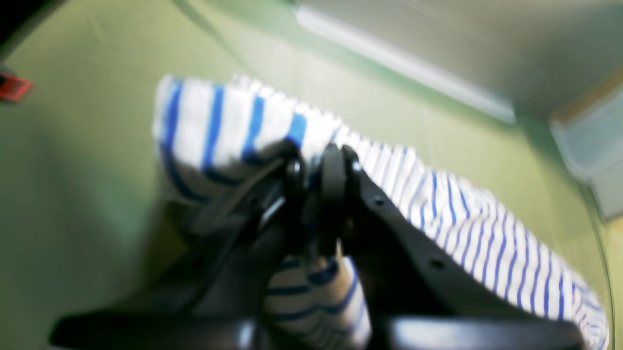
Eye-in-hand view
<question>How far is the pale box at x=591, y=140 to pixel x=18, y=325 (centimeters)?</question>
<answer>92.1 centimeters or so.</answer>
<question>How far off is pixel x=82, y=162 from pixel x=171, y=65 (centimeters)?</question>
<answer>My estimate is 17.1 centimeters.</answer>
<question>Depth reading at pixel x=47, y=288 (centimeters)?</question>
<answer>That's 19.8 centimeters.</answer>
